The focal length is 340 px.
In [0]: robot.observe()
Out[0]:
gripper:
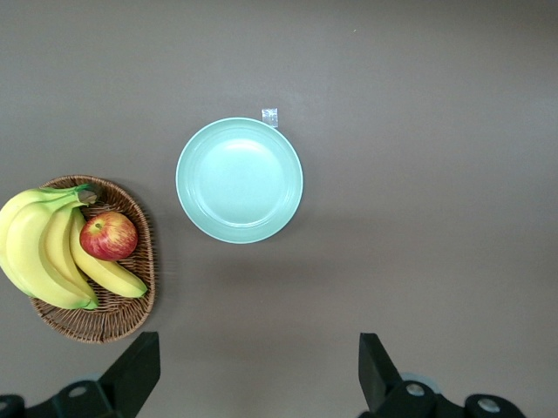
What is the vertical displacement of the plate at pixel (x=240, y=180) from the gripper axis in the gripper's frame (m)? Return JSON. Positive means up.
{"up_m": 0.08}
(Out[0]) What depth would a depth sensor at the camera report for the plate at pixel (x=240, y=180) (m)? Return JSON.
{"estimate_m": 0.55}
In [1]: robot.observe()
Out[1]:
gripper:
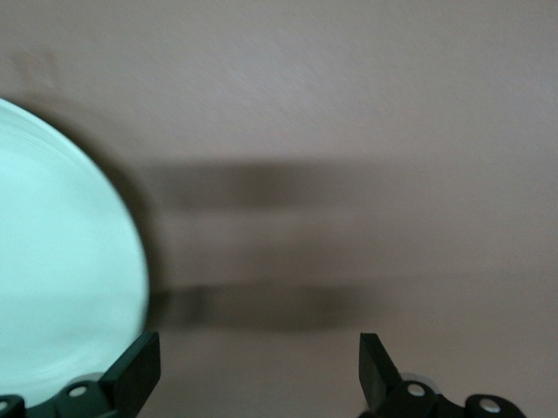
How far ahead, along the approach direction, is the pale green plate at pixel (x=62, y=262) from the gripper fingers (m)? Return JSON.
{"estimate_m": 0.04}
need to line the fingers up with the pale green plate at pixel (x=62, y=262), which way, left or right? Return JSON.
{"estimate": "left"}
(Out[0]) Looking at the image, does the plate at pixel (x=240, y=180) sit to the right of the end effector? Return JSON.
{"estimate": false}
